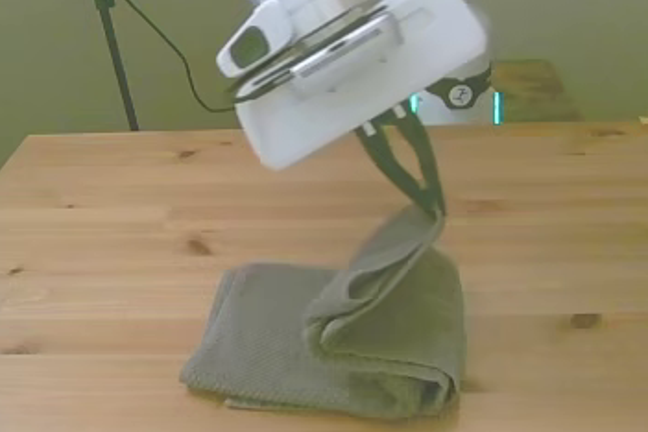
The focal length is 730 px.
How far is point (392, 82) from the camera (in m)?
0.558
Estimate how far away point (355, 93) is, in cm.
56.0
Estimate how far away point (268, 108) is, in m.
0.563
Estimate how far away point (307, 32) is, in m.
0.527
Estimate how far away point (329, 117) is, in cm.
56.5
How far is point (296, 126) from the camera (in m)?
0.566
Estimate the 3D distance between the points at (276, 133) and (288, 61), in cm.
5.9
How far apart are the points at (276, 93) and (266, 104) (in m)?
0.011
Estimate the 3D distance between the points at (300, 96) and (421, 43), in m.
0.102
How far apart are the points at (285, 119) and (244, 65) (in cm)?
5.3
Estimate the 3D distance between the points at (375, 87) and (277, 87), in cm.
7.5
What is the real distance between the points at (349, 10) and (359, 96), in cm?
6.9
